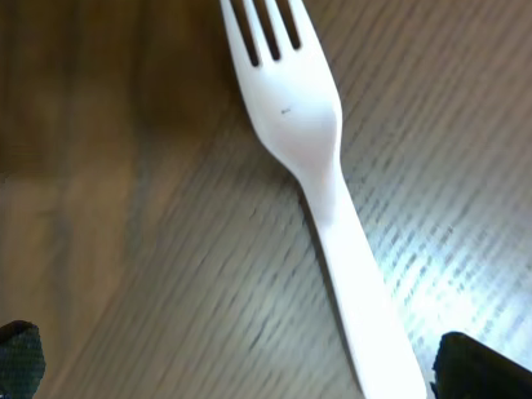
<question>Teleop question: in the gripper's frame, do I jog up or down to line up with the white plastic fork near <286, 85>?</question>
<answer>up</answer>
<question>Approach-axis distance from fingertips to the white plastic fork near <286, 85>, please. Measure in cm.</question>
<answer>5.0 centimeters</answer>
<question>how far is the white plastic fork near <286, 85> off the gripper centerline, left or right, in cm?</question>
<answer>right by 1.4 centimeters</answer>
